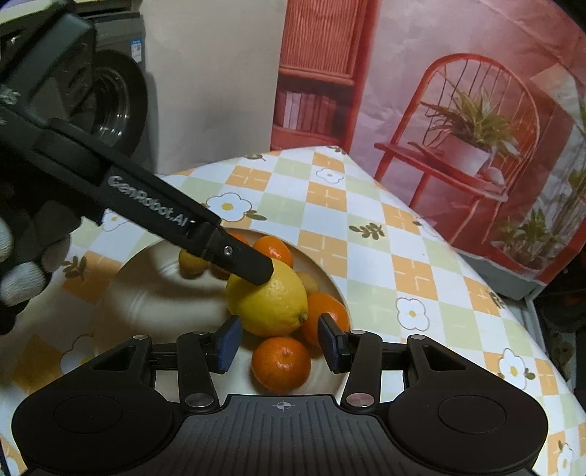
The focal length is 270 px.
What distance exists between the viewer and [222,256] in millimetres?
139

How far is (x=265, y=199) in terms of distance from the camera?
349mm

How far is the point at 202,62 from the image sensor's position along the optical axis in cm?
83.9

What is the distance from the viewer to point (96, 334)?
170 millimetres

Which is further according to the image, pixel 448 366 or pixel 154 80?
pixel 154 80

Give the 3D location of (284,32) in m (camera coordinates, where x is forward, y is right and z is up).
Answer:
(0.498, 0.006, 0.541)

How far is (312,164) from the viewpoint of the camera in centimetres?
43.3

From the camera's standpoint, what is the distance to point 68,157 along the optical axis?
8.2 cm

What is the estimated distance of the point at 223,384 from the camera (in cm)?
18.4

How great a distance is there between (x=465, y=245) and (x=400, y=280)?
71.5 cm

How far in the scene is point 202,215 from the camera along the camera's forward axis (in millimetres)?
121

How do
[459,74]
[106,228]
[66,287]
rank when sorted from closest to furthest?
[66,287] → [106,228] → [459,74]

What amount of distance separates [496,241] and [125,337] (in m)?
1.043

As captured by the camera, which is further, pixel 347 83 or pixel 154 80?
pixel 154 80

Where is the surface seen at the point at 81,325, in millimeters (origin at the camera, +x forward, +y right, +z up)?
(193, -183, -63)

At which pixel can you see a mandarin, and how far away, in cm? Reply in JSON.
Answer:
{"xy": [280, 362], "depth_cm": 16.8}

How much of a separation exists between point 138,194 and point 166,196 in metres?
0.013

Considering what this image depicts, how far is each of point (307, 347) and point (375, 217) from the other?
22.8cm
